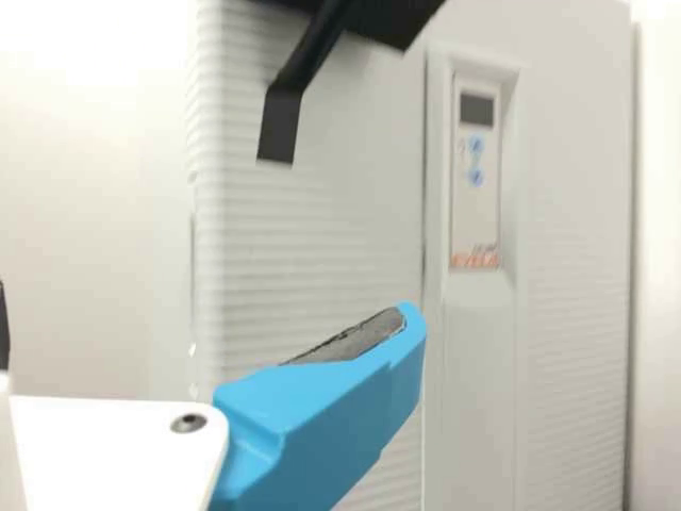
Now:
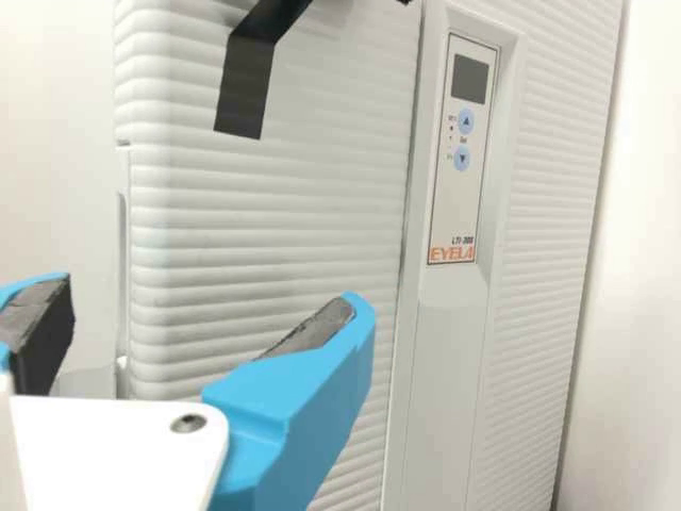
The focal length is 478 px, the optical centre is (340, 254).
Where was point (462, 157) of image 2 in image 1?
[475, 175]
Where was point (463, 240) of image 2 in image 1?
[485, 248]
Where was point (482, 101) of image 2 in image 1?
[490, 128]
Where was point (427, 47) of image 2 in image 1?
[432, 86]
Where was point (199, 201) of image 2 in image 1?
[247, 217]
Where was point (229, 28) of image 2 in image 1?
[266, 85]
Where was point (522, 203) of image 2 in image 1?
[544, 215]
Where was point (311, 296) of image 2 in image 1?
[343, 295]
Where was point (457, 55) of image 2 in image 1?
[461, 93]
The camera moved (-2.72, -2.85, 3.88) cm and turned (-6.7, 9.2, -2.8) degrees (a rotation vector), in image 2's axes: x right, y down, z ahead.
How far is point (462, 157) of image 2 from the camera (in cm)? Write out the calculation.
Match in image 1: (475, 175)
Lens distortion: small
Without the rotation = (475, 175) rotated by (6.7, -9.2, 2.8) degrees = (402, 125)
Shift in x = 402 - 462 = -60 px
Pixels from centre = 402 - 340 = 62 px
Depth = (focal length · move right - pixels from centre · move ahead) / shift = (478 · (-2.72) - 62 · 3.88) / (-60) = (-1300.16 - 240.56) / (-60) = -1540.72 / (-60) = 25.7 cm
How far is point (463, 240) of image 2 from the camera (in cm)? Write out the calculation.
Match in image 1: (485, 248)
Lens distortion: small
Without the rotation = (485, 248) rotated by (6.7, -9.2, 2.8) degrees = (407, 198)
Shift in x = 407 - 463 = -56 px
Pixels from centre = 407 - 340 = 67 px
Depth = (focal length · move right - pixels from centre · move ahead) / shift = (478 · (-2.72) - 67 · 3.88) / (-56) = (-1300.16 - 259.96) / (-56) = -1560.12 / (-56) = 27.9 cm
